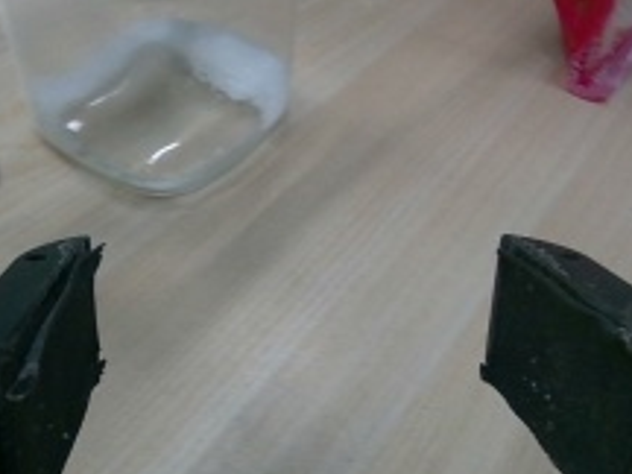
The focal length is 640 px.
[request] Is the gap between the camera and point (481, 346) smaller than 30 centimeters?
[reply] yes
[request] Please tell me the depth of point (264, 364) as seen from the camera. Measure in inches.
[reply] 6.0
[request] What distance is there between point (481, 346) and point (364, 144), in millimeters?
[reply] 78
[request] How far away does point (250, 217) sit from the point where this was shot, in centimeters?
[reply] 18.3
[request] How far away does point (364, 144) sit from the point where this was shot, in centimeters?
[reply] 21.0
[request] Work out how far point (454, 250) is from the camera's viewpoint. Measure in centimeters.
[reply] 18.3
